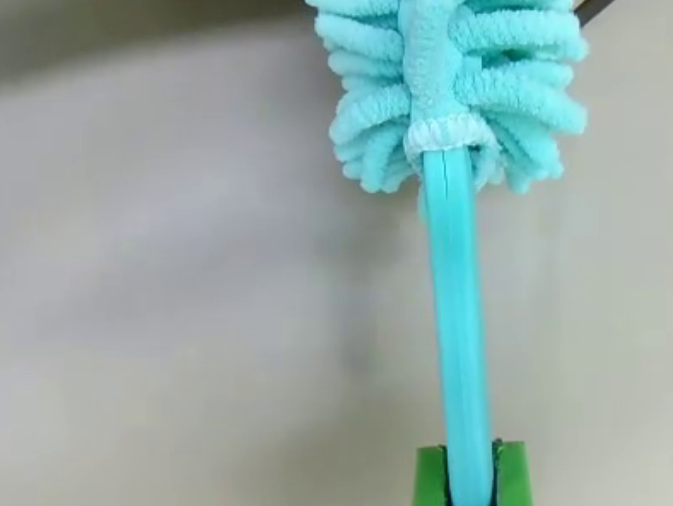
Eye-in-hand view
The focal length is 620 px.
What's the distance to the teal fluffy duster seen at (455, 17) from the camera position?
about 12 cm
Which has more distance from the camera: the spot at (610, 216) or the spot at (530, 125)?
the spot at (610, 216)
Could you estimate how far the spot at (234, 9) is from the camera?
about 24 cm
